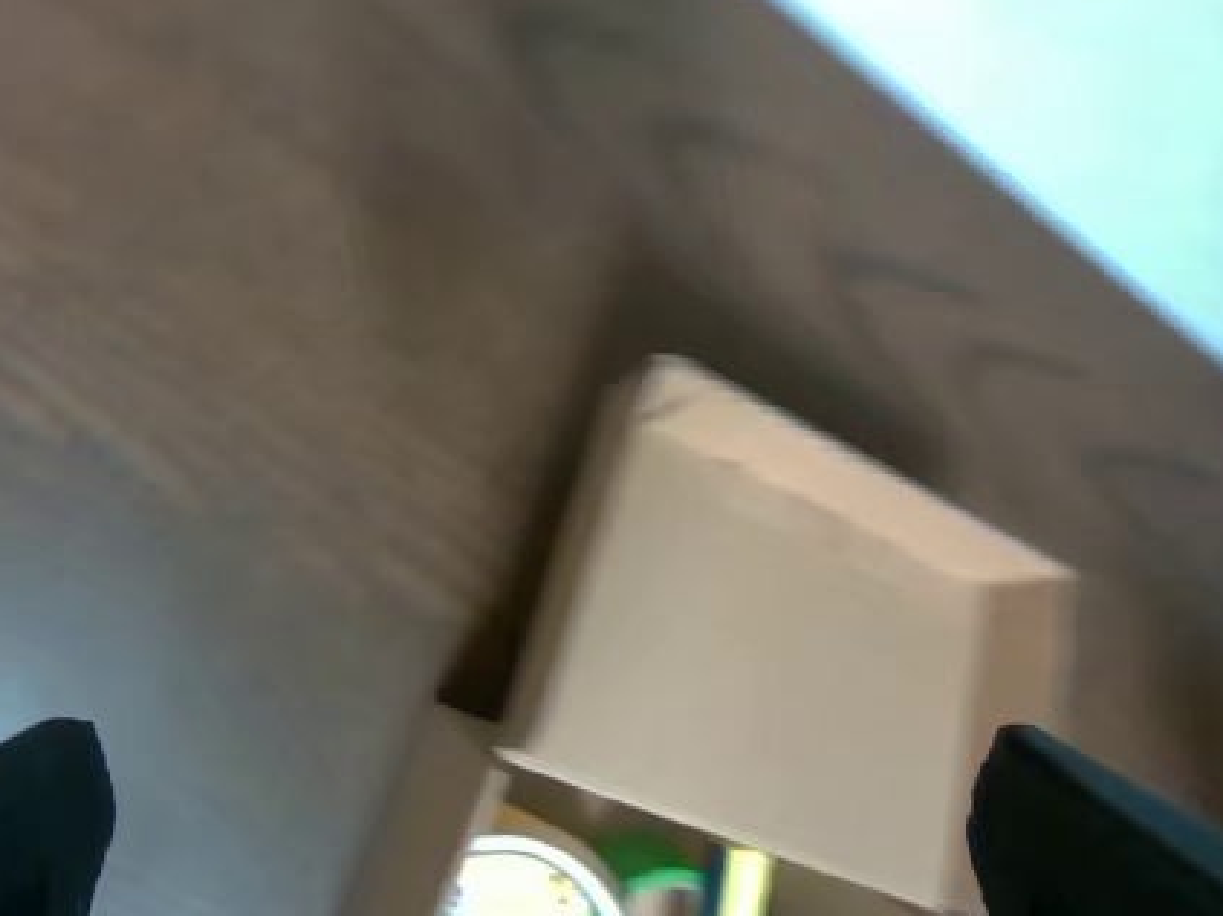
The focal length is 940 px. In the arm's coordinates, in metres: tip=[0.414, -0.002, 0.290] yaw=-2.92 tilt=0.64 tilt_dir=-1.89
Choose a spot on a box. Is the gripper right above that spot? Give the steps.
Box: at (799, 631)
Where the gripper would land: (260, 582)
Offset right in the picture ≈ 0.188 m
Offset up in the picture ≈ -0.015 m
Picture right, in the arm's axes = (cos(yaw), sin(yaw)) = (cos(-2.92), sin(-2.92)) = (-0.976, -0.220)
Picture up, in the arm's axes = (-sin(yaw), cos(yaw)) = (0.220, -0.976)
Move = offset right × picture right + offset up × picture up = 0.188 × (-0.976, -0.220) + (-0.015) × (0.220, -0.976) = (-0.187, -0.027) m
Goal = tip + move = (0.414, -0.002) + (-0.187, -0.027) = (0.227, -0.029) m
Distance to move = √((-0.187)² + (-0.027)²) = 0.189 m
Lined up (within 0.02 m)? 0.189 ≥ 0.02, so no
